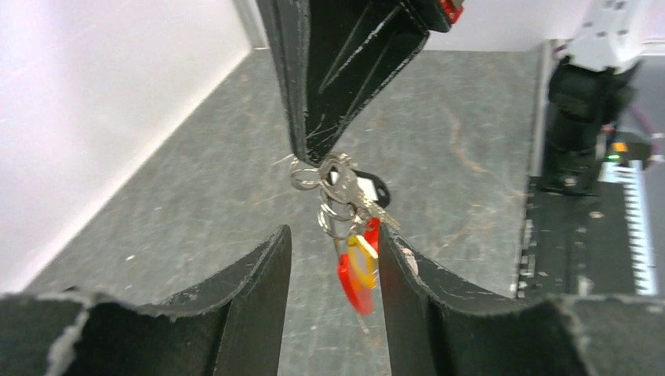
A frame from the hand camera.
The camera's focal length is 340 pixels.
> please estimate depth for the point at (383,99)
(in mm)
That's 674 mm.
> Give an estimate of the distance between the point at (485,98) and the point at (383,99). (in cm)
The distance is about 18.8 cm.
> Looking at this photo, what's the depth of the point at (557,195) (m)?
Somewhere near 0.457 m.
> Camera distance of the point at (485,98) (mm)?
The point at (485,98) sits about 615 mm away.
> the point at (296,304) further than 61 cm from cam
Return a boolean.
False
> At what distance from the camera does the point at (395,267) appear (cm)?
Close to 10.2 cm.
